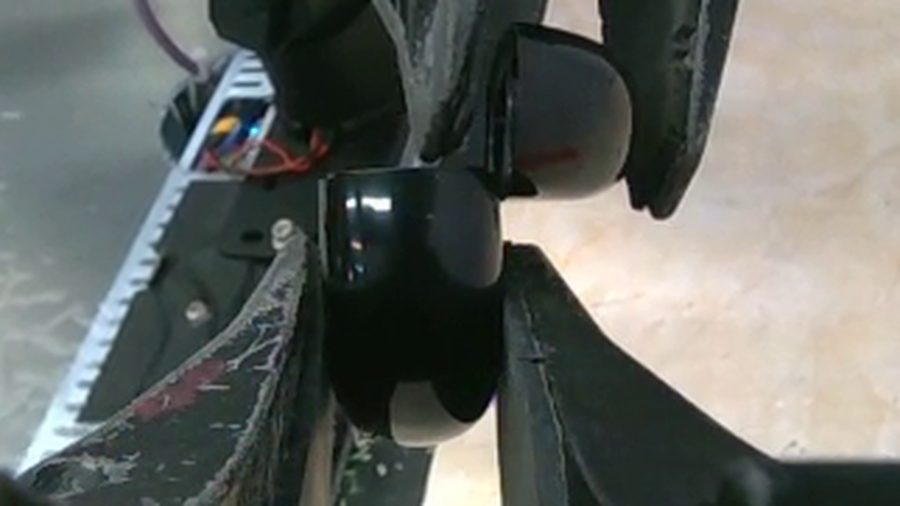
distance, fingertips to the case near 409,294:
0.037 meters.
